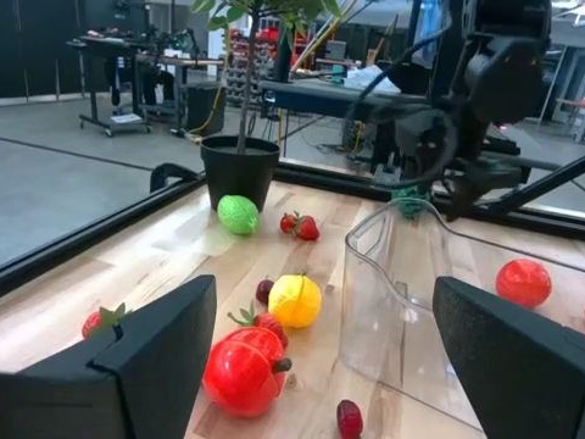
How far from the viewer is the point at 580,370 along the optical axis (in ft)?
0.197

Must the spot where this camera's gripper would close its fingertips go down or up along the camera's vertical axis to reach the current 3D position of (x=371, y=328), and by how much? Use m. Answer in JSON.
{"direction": "down", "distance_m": 0.072}

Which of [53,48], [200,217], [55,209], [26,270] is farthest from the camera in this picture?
[53,48]

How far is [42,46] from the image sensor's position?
447.9 cm

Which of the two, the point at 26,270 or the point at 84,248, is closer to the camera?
the point at 26,270

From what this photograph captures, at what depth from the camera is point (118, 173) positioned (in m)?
2.969

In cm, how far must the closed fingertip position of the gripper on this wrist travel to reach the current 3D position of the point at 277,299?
26.2

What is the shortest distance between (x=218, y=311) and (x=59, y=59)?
541.5cm

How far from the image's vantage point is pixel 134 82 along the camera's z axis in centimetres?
416.3

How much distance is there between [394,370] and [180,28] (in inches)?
193.02

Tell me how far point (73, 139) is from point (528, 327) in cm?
411.6

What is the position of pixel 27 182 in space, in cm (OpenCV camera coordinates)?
(-180.5, -25.3, 266.0)

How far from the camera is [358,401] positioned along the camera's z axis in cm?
29.3

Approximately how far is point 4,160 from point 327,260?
3.359 m

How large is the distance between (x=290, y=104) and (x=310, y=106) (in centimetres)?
5.8

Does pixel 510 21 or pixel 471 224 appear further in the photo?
pixel 471 224

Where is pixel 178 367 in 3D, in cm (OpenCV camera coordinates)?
(-2.3, 3.0, 7.9)

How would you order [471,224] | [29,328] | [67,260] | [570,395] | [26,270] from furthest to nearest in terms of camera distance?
1. [471,224]
2. [67,260]
3. [26,270]
4. [29,328]
5. [570,395]

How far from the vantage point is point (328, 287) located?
44.2cm

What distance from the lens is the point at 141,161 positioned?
127.68 inches

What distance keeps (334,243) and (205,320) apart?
0.456 meters

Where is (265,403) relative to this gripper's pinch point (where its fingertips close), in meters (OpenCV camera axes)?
(-0.028, 0.102, 0.151)

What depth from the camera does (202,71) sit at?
4.438 meters

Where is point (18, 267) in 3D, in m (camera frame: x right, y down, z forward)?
(-0.268, 0.047, 0.381)

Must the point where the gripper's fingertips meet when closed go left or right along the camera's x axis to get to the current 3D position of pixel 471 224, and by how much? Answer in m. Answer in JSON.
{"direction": "right", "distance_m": 0.293}

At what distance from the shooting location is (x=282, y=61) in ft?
3.594

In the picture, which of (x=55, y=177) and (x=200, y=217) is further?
(x=55, y=177)
